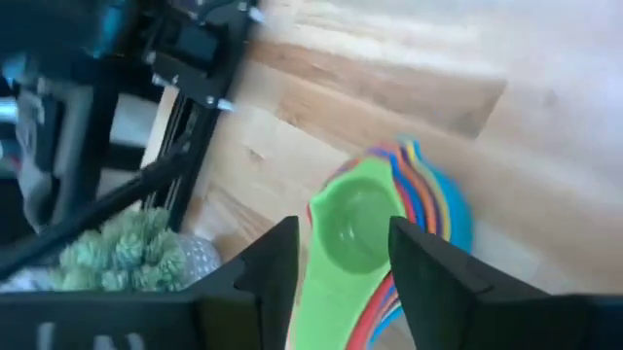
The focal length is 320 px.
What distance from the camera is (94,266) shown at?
0.259 m

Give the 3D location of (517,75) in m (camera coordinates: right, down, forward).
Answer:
(0.117, -0.060, 0.181)

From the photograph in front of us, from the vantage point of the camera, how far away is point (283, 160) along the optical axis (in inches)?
12.03

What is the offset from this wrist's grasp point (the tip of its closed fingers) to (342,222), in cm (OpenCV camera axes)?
(0.4, 0.6, 6.7)

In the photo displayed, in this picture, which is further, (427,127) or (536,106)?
(427,127)

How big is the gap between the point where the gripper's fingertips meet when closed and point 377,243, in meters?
0.063

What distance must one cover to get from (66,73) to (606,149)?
0.812 metres

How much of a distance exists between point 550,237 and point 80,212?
426 millimetres

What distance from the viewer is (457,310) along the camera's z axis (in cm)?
6.4

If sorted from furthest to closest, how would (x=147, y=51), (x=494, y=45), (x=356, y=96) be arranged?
(x=147, y=51), (x=356, y=96), (x=494, y=45)

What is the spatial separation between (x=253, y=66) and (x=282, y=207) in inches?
6.57

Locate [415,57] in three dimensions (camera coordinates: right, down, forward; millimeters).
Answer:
(71, -86, 225)

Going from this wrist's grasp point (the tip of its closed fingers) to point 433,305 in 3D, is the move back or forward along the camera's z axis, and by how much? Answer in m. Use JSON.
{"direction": "back", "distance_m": 0.036}

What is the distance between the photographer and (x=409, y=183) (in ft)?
0.502

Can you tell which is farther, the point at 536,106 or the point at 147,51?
the point at 147,51

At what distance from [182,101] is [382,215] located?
35.4 centimetres

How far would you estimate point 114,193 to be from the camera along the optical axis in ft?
1.184

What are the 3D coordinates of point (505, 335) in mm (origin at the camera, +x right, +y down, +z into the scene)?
(30, 25, 50)

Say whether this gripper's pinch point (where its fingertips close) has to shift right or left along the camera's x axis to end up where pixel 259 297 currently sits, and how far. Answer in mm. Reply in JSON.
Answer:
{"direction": "left", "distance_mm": 21}

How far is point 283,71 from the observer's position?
0.318 m

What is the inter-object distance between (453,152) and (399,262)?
132 mm

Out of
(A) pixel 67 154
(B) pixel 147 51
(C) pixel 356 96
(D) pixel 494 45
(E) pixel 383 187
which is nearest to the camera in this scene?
(E) pixel 383 187

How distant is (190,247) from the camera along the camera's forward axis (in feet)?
1.027

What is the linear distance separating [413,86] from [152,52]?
29.2cm

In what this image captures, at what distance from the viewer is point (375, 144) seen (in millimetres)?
240

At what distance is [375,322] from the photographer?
15.5cm

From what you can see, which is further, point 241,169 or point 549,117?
point 241,169
